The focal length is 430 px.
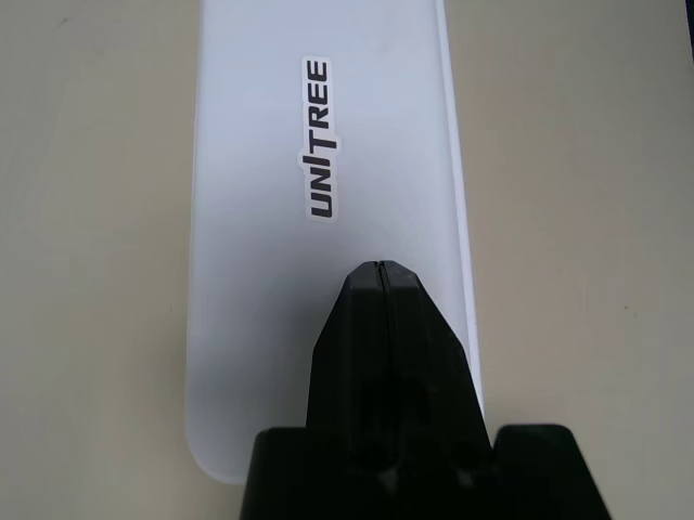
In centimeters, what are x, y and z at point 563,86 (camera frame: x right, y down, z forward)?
(8.4, -6.9, 16.5)

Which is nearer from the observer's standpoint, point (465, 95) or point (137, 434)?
point (137, 434)

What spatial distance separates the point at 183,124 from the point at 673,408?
0.190 meters

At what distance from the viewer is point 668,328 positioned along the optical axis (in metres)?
0.144

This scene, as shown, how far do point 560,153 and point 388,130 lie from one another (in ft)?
0.213

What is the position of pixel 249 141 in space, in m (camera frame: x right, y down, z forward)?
(-0.034, -0.042, 0.147)

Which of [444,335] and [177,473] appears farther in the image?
[177,473]

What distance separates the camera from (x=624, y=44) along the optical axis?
0.550 feet

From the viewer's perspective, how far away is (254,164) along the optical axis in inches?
5.65

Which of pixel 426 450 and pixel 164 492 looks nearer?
pixel 426 450

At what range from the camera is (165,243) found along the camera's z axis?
138 mm

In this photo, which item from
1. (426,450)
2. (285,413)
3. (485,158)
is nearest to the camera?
(426,450)

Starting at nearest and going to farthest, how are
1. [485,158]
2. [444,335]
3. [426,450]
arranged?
[426,450] < [444,335] < [485,158]

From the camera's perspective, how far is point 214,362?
0.417 feet

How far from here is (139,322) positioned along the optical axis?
5.16 inches

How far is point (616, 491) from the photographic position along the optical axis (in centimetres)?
13.6

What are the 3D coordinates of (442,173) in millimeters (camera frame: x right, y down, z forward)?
(35, -33, 156)

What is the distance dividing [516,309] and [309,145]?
0.300 ft

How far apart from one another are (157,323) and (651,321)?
163mm

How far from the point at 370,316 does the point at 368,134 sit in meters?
0.087

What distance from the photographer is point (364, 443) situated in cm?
6.5

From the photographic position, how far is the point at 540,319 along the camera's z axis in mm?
148

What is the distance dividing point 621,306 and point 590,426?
0.139 ft
